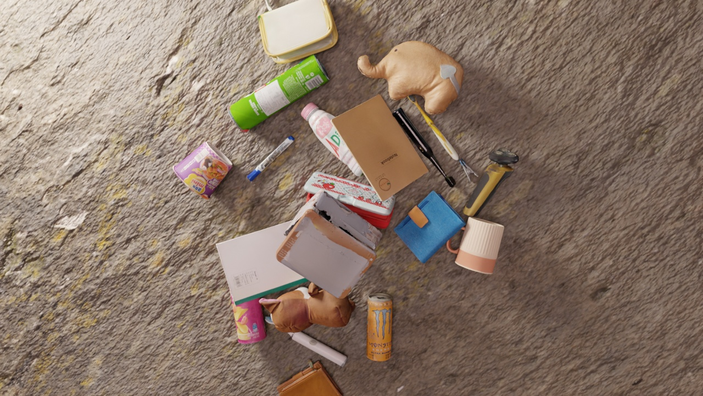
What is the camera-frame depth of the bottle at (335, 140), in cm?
113.4
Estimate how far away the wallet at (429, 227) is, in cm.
111.7
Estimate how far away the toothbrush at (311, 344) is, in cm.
121.3
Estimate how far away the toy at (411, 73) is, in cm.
108.5
